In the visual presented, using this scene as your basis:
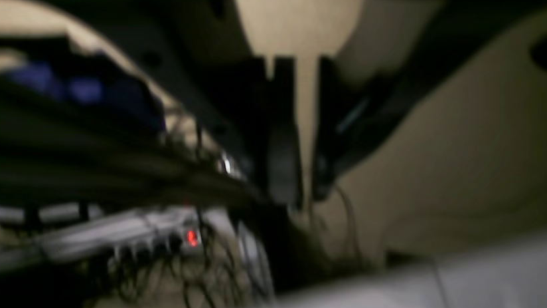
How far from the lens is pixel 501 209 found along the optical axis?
2.339 feet

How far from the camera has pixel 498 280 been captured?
0.15m

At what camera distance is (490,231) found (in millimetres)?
709

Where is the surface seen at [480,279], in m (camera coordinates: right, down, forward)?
(0.089, 0.054, 0.147)

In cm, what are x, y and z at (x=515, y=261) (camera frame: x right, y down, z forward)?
(10.5, 4.7, 14.7)

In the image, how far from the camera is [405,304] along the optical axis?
0.15m

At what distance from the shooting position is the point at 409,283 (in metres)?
0.15

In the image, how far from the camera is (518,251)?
0.15 m

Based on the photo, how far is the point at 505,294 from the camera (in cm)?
14.4

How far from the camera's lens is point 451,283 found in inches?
5.81

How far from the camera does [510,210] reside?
0.71 meters
